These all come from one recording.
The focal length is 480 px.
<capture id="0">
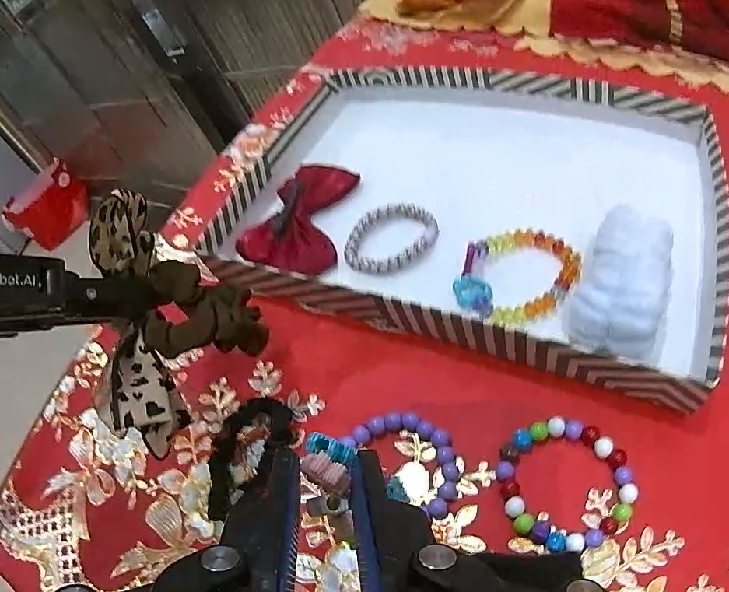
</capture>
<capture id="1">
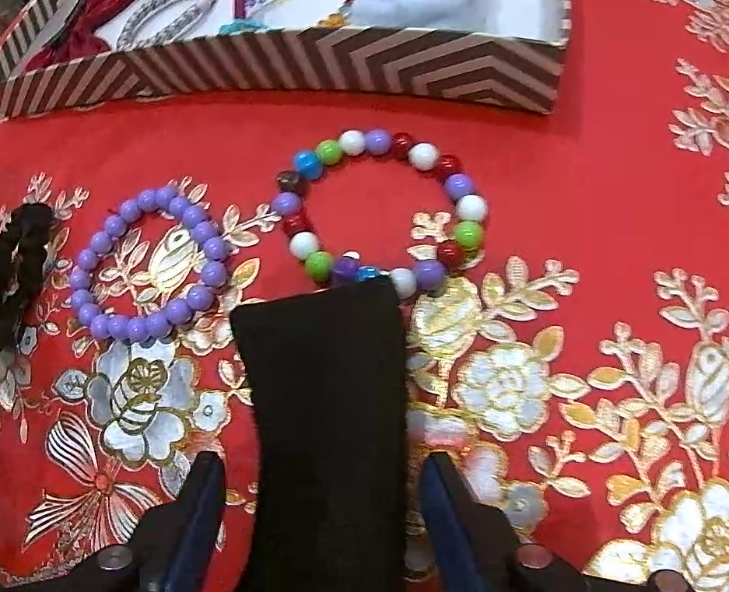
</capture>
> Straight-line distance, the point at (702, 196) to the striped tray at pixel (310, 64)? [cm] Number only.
15.6
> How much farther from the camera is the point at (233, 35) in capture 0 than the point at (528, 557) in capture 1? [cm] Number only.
94.8
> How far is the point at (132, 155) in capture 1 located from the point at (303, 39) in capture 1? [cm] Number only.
9.9
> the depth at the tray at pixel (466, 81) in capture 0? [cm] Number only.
36.5
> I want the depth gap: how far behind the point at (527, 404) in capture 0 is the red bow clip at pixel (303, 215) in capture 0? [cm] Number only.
11.0
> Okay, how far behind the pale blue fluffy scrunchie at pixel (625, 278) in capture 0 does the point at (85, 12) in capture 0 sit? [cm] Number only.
73.6
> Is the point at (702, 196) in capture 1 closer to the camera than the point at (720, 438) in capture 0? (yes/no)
Yes
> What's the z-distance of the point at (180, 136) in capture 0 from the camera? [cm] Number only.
133.6
